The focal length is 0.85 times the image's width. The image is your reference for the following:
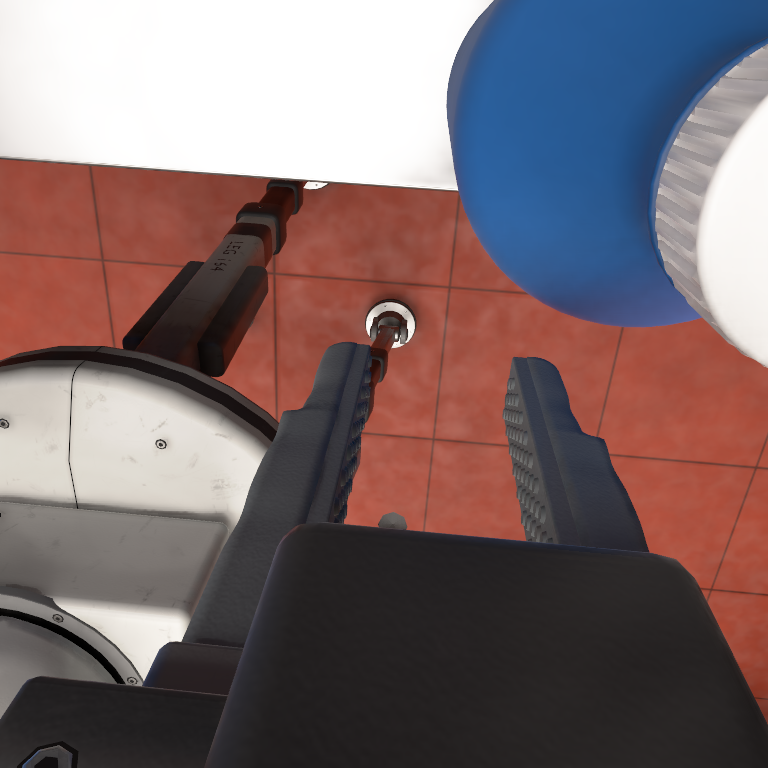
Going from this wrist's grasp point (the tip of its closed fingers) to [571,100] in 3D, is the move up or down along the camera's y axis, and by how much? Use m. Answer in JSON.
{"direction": "up", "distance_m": 0.046}

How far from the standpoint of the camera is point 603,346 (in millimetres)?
1262

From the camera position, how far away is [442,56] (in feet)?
0.854

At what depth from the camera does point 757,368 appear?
4.130 feet

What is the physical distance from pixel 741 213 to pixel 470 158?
0.076m

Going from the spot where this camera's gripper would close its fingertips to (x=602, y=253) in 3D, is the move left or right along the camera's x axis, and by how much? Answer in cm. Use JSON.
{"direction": "right", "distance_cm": 2.5}

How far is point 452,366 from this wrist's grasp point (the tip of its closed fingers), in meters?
1.142

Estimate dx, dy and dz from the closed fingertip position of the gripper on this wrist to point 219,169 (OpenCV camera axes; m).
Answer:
(-0.085, -0.092, 0.118)

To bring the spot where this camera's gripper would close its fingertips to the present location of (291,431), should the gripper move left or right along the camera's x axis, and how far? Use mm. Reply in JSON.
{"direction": "left", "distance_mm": 31}

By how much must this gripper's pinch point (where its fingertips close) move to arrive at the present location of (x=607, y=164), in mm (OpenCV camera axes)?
(22, -34, -62)

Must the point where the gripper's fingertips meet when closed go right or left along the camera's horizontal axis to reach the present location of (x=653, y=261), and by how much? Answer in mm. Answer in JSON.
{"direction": "right", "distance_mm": 32}

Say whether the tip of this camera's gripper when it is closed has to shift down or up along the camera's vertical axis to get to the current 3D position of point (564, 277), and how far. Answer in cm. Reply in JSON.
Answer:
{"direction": "up", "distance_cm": 2.1}

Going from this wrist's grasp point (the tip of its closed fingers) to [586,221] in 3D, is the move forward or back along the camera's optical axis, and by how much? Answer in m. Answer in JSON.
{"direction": "back", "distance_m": 0.053}

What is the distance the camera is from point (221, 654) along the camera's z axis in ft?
0.243

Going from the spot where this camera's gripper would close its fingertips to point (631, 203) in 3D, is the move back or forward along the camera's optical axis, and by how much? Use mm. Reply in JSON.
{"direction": "back", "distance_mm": 64}

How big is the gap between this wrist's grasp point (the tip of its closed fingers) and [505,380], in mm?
1163

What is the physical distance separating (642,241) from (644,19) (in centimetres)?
3.4

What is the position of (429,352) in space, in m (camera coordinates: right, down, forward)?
(0.089, -0.062, 1.294)

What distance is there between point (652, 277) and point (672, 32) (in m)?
0.038

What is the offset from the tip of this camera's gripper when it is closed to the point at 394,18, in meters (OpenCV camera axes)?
(-0.010, -0.140, 0.088)
